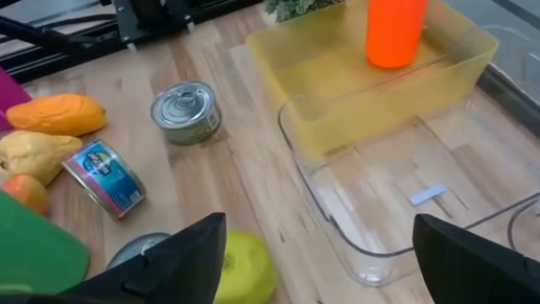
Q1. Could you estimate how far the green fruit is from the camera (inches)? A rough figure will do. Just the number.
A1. 10

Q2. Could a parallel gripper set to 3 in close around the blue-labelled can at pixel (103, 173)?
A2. Yes

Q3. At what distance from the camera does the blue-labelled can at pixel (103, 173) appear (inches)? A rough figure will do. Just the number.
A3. 13

